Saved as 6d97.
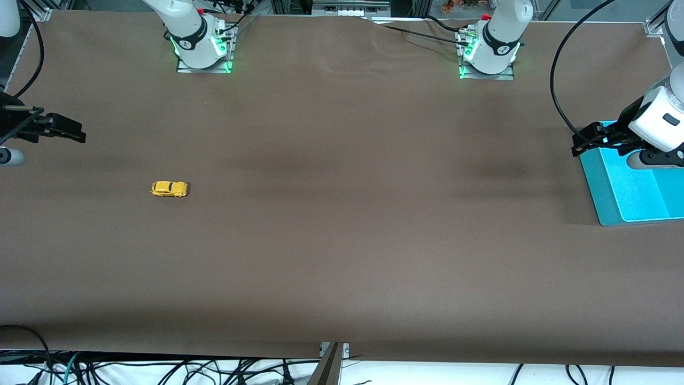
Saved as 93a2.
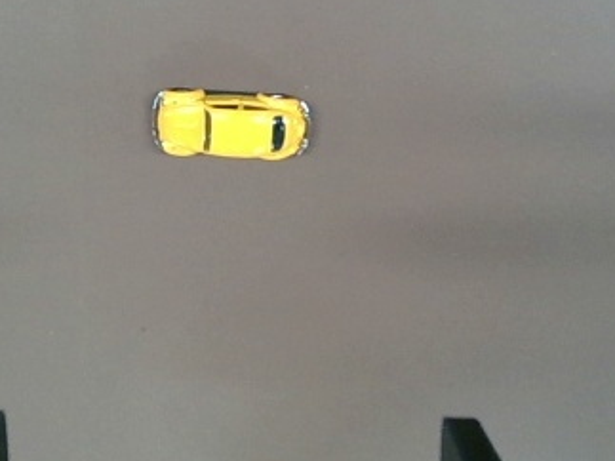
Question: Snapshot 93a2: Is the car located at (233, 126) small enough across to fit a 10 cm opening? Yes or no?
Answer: yes

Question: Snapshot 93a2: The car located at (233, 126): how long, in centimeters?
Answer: 11.0

